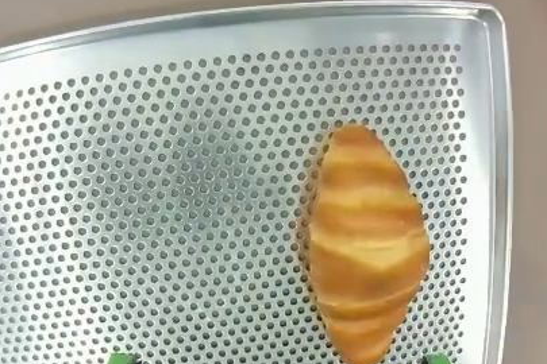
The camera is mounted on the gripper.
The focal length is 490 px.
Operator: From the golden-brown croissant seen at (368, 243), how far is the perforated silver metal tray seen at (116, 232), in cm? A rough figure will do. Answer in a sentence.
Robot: The golden-brown croissant seen at (368, 243) and the perforated silver metal tray seen at (116, 232) are 14 centimeters apart.
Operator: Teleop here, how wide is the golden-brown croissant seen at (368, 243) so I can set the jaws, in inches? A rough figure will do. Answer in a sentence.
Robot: The span of the golden-brown croissant seen at (368, 243) from edge to edge is 3 inches.
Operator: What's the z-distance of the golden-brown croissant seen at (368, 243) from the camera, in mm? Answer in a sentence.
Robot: The distance from the camera to the golden-brown croissant seen at (368, 243) is 246 millimeters.
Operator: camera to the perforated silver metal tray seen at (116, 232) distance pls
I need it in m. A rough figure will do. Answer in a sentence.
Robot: From the lens, the perforated silver metal tray seen at (116, 232) is about 0.27 meters away.
